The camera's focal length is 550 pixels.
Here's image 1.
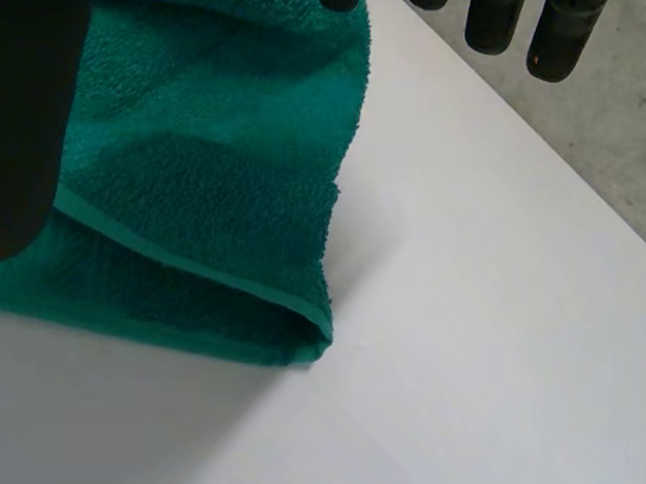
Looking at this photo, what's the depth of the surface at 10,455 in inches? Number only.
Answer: 6
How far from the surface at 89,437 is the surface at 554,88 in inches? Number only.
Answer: 25
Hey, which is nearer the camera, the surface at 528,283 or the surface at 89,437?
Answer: surface at 89,437
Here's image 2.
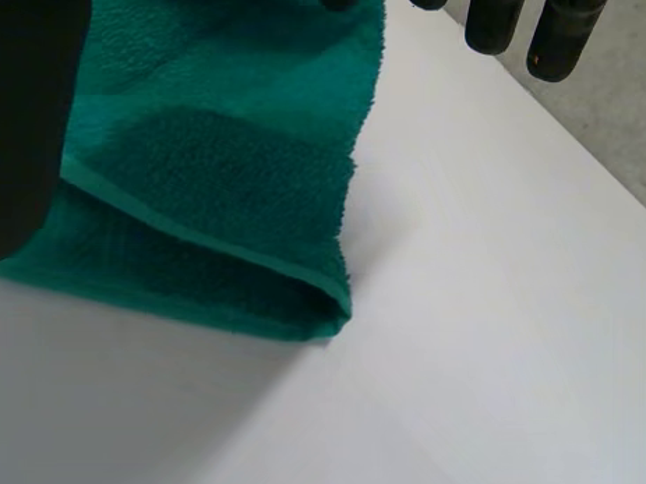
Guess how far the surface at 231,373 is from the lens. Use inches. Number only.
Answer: 7
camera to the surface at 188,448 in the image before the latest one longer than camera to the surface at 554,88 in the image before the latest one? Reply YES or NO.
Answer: NO
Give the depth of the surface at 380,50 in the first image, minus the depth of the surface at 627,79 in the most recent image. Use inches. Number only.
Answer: -4
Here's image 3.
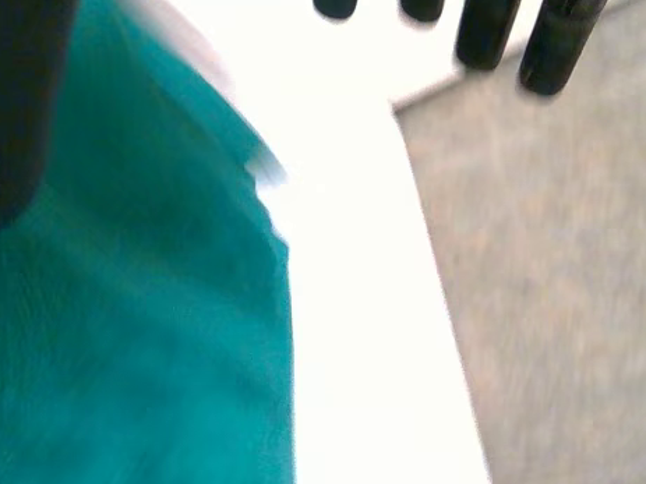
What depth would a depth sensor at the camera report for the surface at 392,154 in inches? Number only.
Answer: 30
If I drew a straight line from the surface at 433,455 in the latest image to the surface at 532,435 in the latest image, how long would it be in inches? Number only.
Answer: 7
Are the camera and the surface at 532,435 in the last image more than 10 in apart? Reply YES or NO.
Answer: YES
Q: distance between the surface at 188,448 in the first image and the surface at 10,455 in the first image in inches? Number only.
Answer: 2
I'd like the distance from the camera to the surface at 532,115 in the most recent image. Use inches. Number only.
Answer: 30
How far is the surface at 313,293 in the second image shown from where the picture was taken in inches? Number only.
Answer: 9
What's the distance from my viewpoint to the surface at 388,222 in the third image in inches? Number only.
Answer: 24
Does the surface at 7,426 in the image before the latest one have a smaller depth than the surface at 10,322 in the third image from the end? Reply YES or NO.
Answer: YES
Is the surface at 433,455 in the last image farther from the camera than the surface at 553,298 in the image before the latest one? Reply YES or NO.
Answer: YES
